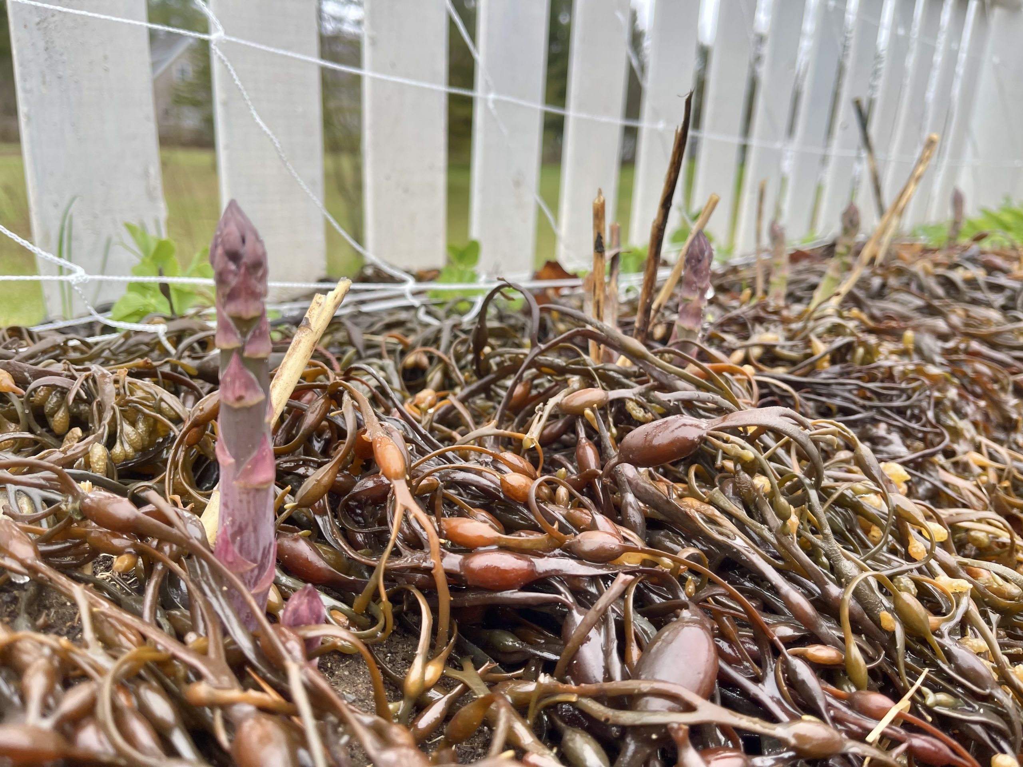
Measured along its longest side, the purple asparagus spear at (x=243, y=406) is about 12.3 cm.
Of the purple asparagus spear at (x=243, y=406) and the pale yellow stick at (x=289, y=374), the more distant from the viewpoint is the pale yellow stick.
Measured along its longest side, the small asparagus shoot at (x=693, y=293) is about 6.4 cm.
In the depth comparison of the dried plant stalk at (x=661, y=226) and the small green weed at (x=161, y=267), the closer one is the dried plant stalk.
